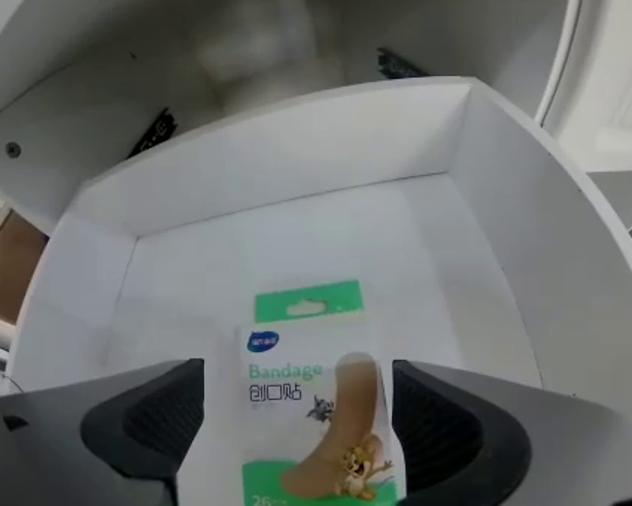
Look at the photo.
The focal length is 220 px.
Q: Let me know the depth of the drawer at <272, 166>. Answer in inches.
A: 6.3 in
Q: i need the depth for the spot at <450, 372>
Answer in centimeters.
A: 6.5 cm
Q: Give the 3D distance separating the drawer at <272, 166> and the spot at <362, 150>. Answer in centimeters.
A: 6.8 cm
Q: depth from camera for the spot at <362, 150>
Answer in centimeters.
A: 15.5 cm
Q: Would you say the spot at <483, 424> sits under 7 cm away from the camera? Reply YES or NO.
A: YES
